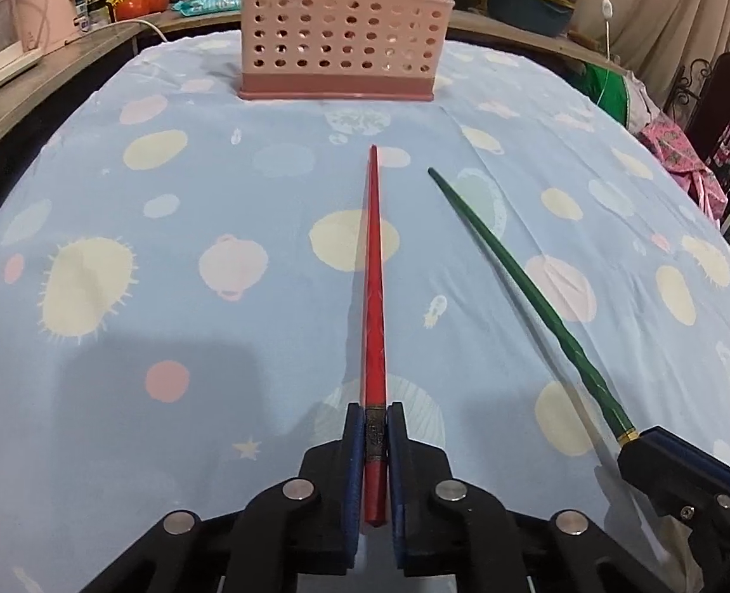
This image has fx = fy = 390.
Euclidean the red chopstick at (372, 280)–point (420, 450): 95mm
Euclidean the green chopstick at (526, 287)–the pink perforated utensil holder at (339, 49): 253mm
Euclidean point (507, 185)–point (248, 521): 256mm
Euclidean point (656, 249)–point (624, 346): 120mm
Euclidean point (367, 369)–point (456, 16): 855mm
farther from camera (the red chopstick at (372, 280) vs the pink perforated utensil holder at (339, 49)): the pink perforated utensil holder
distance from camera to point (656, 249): 235mm
